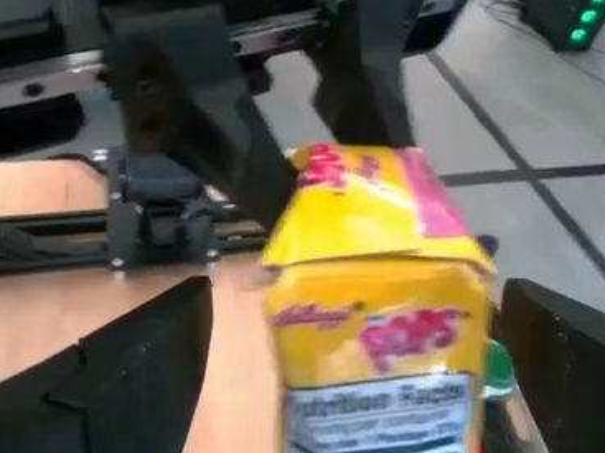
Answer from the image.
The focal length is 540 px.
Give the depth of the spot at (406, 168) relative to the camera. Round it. Approx. 12cm
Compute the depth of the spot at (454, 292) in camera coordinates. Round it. Approx. 9cm
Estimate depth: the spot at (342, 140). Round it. Approx. 19cm
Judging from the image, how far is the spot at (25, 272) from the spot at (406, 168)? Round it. Approx. 59cm
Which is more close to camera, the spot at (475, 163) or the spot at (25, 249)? The spot at (25, 249)
